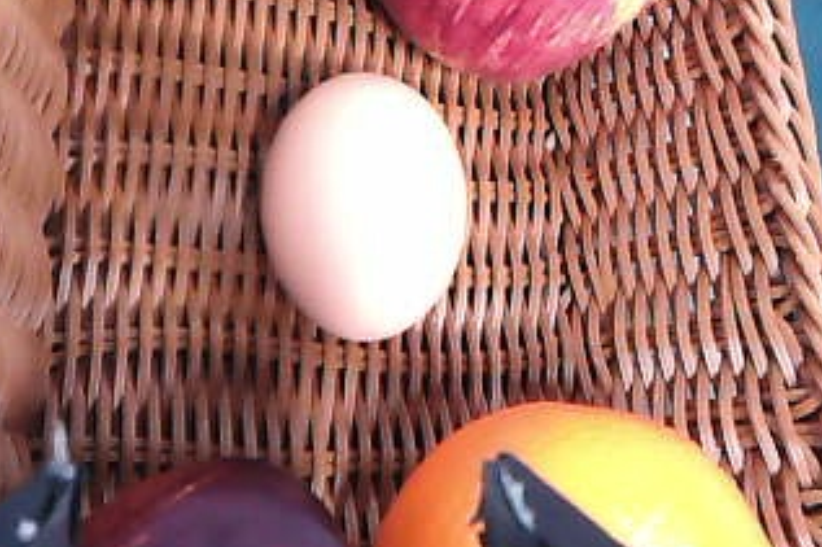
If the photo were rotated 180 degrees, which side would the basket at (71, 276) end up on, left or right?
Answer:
right
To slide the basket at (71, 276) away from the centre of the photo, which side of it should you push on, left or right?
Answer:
right
